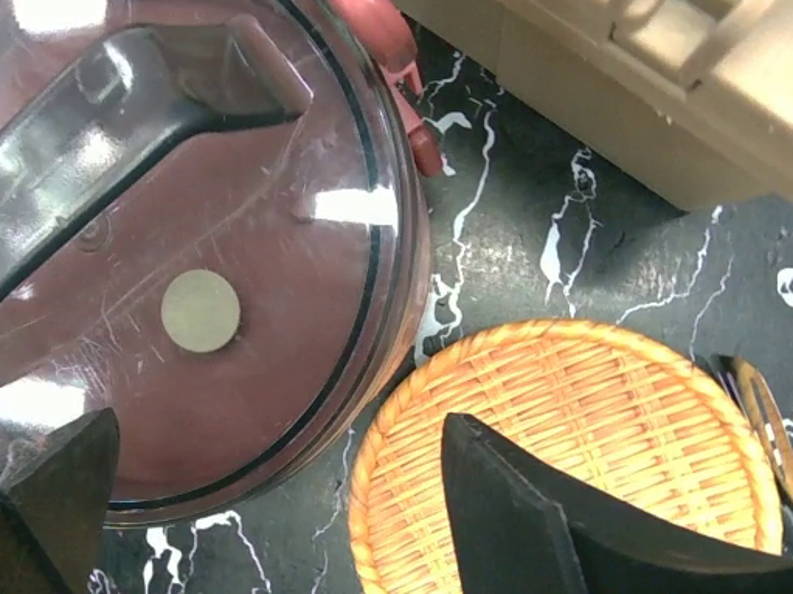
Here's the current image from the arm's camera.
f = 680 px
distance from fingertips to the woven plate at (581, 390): 18.7 cm
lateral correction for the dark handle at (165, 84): left by 1.8 cm
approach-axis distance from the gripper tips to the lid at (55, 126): 2.9 cm
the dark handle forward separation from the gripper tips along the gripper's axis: 3.0 cm
